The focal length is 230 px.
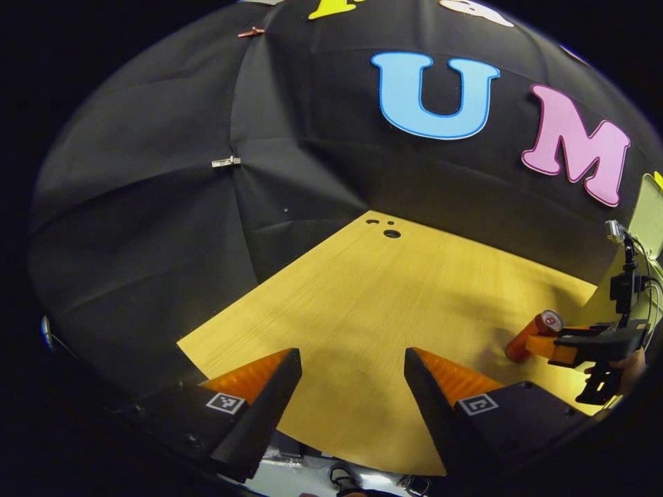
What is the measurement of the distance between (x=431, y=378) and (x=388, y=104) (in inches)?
25.93

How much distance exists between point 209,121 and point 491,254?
3.207 ft

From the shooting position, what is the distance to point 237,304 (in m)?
0.38

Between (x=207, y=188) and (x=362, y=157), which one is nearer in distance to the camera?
(x=207, y=188)

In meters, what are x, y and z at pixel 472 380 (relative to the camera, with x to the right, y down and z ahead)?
(0.074, 0.080, 0.079)

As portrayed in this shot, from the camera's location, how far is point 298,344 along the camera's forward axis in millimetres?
313

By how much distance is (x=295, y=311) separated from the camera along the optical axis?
14.85 inches

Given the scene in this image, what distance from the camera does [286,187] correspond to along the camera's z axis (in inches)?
29.50

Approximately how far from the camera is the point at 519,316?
339mm

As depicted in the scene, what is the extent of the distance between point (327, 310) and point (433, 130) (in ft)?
1.83

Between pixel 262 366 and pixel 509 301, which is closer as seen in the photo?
pixel 262 366

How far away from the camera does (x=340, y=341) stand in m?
0.32

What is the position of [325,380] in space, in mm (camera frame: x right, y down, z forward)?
(-12, 207, 256)

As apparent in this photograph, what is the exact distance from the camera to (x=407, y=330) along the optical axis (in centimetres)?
34.2

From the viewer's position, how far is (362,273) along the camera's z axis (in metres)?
0.49

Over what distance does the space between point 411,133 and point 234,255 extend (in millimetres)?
707

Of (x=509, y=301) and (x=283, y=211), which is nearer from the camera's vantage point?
(x=509, y=301)
